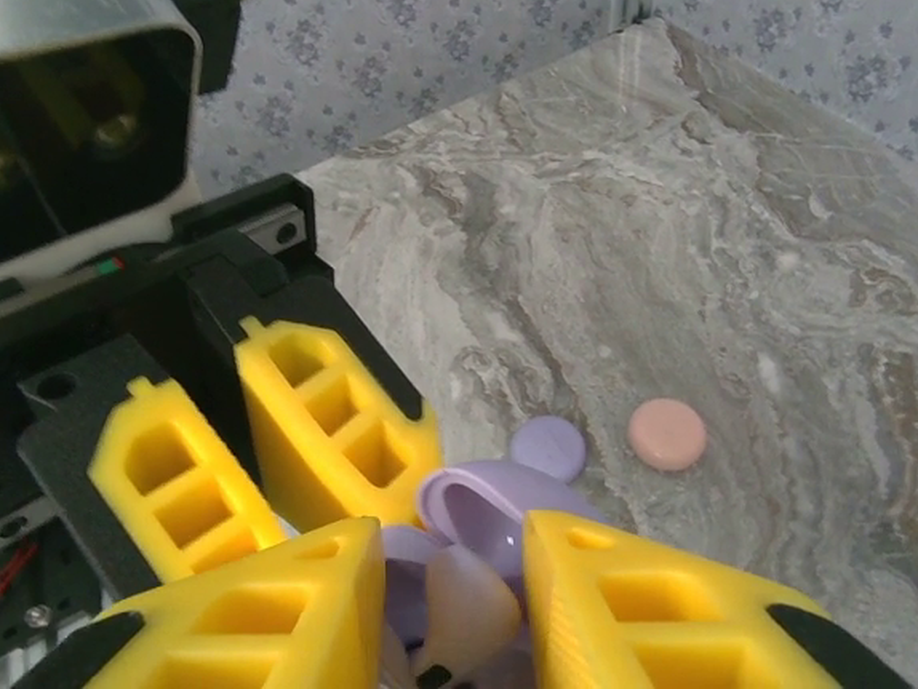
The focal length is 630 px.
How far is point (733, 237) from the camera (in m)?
0.523
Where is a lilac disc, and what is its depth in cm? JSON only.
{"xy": [549, 446], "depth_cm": 41.0}
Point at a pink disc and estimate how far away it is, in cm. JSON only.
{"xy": [667, 434], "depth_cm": 40.4}
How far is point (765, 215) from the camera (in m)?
0.533
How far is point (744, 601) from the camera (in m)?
0.063
